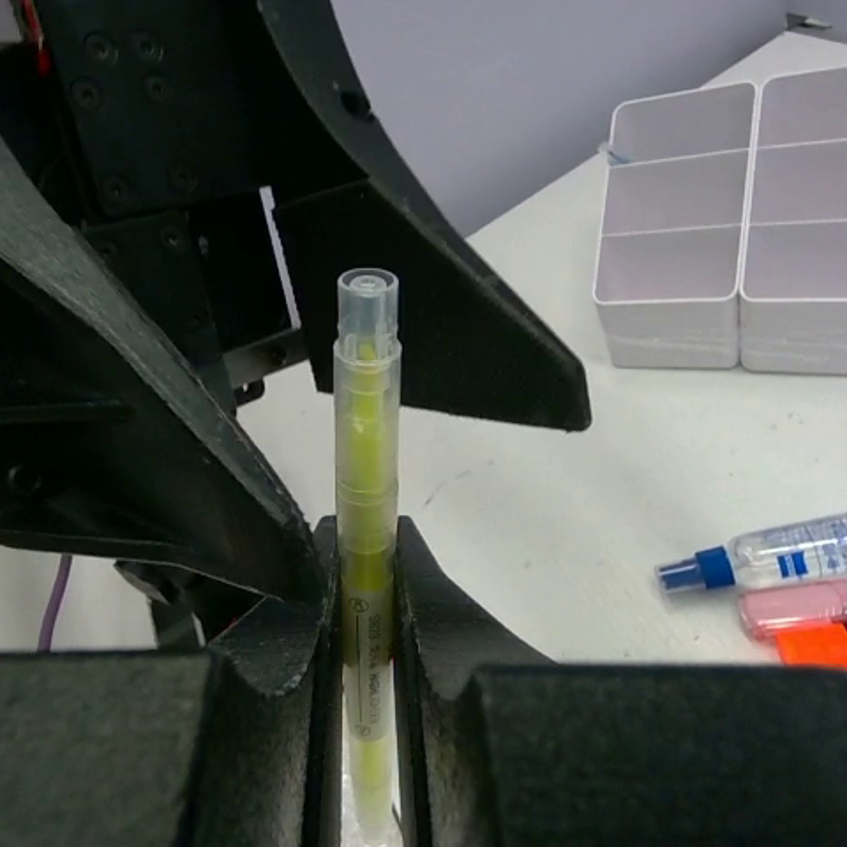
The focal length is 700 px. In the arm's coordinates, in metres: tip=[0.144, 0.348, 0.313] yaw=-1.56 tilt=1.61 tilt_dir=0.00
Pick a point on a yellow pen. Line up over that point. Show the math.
Yellow pen: at (369, 353)
Where the gripper would land: (603, 828)
Gap right in the image ~ 0.024 m, ignoring height (the point only appears left of the landing spot because of the viewpoint)
Gap up in the image ~ -0.016 m, ignoring height (the point only appears above the landing spot because of the viewpoint)
Image right, in the arm's axes = (cos(yaw), sin(yaw)) = (cos(-1.56), sin(-1.56)) = (0.011, -1.000)
Image up, in the arm's axes = (-sin(yaw), cos(yaw)) = (1.000, 0.011)
Move = gap right * image right + gap up * image up = 0.024 * (0.011, -1.000) + (-0.016) * (1.000, 0.011) = (-0.016, -0.024) m
Target = tip + move = (0.144, 0.348) + (-0.016, -0.024) = (0.128, 0.324) m
Distance to move = sqrt((-0.016)**2 + (-0.024)**2) = 0.029 m
Already lined up (within 0.02 m)? 0.029 >= 0.02, so no
